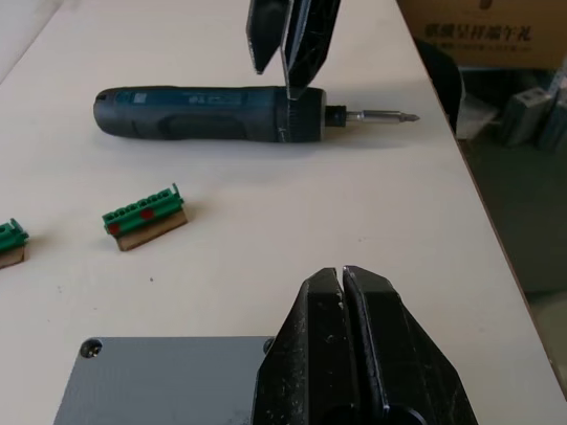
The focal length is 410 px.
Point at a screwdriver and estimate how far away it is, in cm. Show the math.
Pixel: (165, 112)
Edge pixels: (93, 112), (416, 115)
Span in the image = sqrt((416 - 93)^2 + (115 - 112)^2) = 323 px
Actual span ≈ 23.5 cm
Distance = focal length * actual span / span in the image = 410 * 23.5 / 323 = 29.8 cm
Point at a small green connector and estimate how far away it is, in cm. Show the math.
Pixel: (123, 220)
Edge pixels: (106, 228), (179, 195)
Span in the image = sqrt((179 - 106)^2 + (228 - 195)^2) = 80 px
Actual span ≈ 4.6 cm
Distance = focal length * actual span / span in the image = 410 * 4.6 / 80 = 23.6 cm
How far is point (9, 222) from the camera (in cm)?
26.2
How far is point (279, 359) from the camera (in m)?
0.07
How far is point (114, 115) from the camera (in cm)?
29.1
